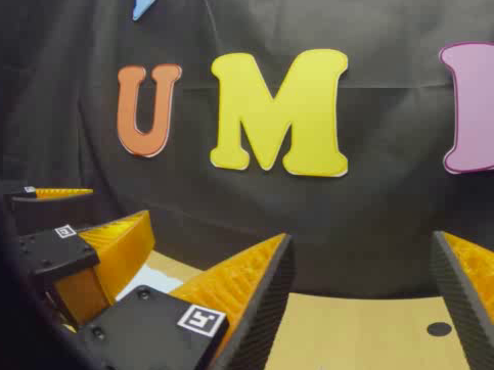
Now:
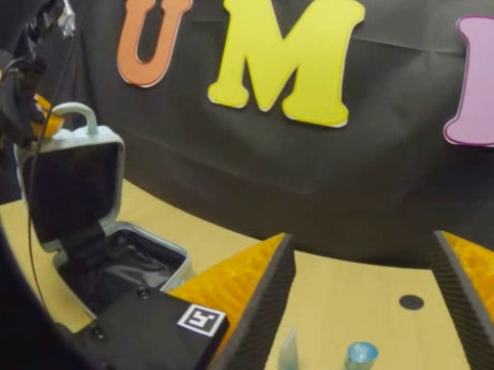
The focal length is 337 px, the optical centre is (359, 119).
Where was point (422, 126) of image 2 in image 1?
[422, 161]
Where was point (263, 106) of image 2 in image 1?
[265, 165]
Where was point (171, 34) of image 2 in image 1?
[166, 103]
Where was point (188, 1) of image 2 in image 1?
[177, 69]
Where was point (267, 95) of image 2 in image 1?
[267, 154]
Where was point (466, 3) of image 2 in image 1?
[447, 31]
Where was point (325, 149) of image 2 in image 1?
[331, 198]
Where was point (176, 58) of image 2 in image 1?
[174, 126]
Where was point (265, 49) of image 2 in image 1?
[258, 110]
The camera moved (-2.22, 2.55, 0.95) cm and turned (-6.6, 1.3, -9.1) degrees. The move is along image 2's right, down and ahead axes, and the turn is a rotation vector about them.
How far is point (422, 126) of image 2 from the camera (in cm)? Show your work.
In image 1: (422, 161)
Lens distortion: too large to triangulate
Depth ~ 68.7 cm
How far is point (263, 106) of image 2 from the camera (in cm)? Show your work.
In image 1: (265, 165)
Lens distortion: too large to triangulate
Depth ~ 72.6 cm
